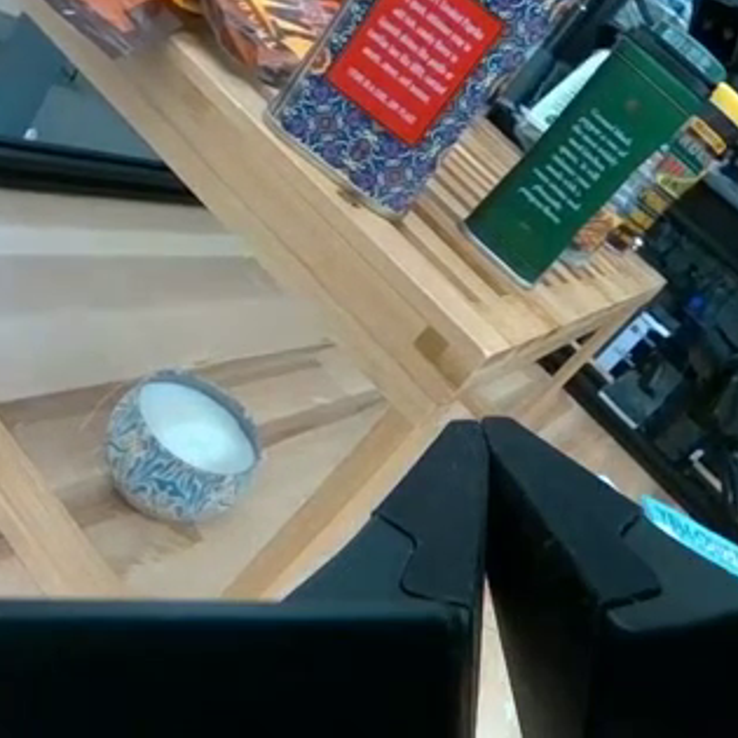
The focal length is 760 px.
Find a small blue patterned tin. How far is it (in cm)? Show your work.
Location: (172, 490)
Endpoints: (125, 394), (233, 502)
Size in pixels = sqrt((233 - 125)^2 + (502 - 394)^2) = 153 px
True size: about 6.2 cm
Distance = focal length * true size / size in pixels = 760 * 6.2 / 153 = 30.8 cm
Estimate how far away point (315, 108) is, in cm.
19.6
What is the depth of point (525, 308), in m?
0.223
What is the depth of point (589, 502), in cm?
7.6
